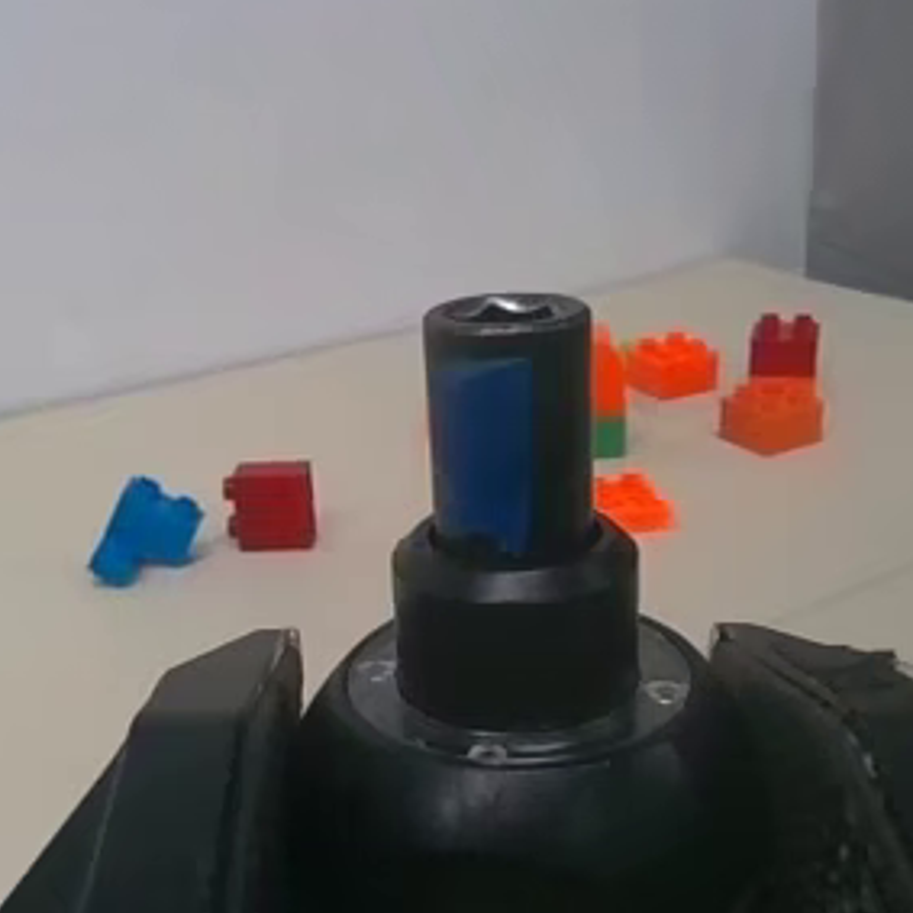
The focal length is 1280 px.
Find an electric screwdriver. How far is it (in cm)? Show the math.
Position in the image: (514, 843)
Edges: (304, 809), (746, 809)
Size in pixels = 746 − 304 = 442 px
Real size ≈ 2.9 cm
Depth = focal length × real size ÷ size in pixels = 1280 × 2.9 ÷ 442 = 8.4 cm
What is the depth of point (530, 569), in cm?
8.2
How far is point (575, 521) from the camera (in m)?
0.08
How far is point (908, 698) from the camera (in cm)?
7.6
